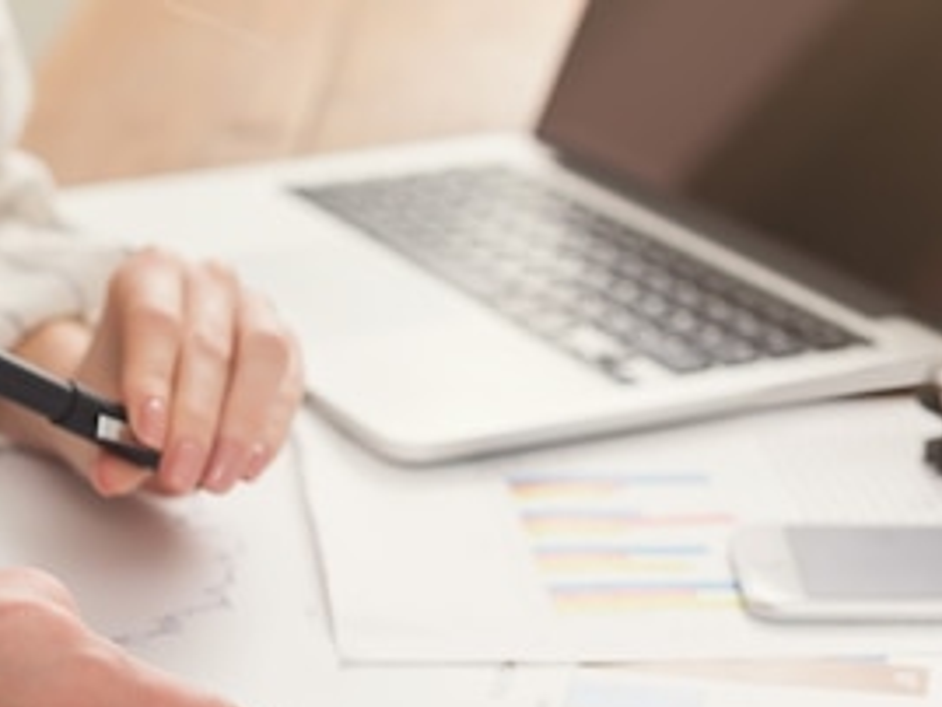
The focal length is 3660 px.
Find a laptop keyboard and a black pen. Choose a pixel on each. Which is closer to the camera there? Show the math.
Laptop keyboard: pixel (579, 274), depth ~ 117.2 cm
Black pen: pixel (40, 393), depth ~ 97.3 cm
Depths: 97.3 < 117.2
Closer: black pen
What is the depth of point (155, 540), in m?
1.011
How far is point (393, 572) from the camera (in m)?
0.975
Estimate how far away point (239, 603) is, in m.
0.965
